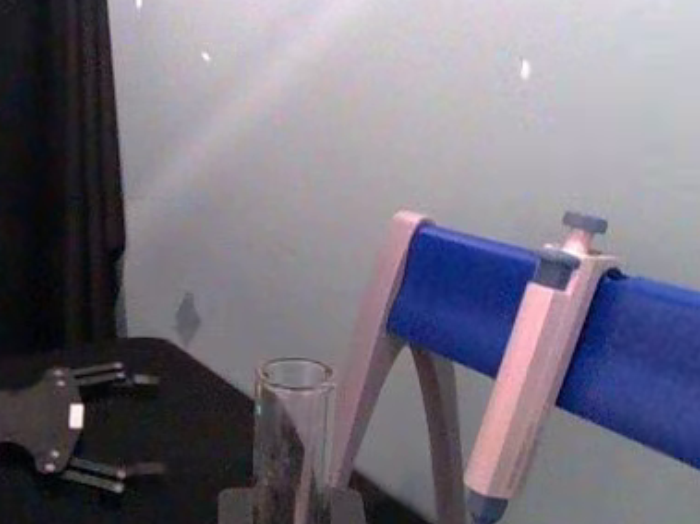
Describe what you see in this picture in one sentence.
A pipette hangs on a stand with a blue crossbar beside a clear glass cylinder, with a black gripper-like device and a dark curtain on the left and a plain grey wall behind.
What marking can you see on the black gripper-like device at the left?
A small white rectangle
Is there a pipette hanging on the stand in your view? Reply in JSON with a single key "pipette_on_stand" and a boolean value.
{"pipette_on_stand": true}
Assess if the spot at (388,159) is at a larger distance from the camera than the point at (292,475).
yes
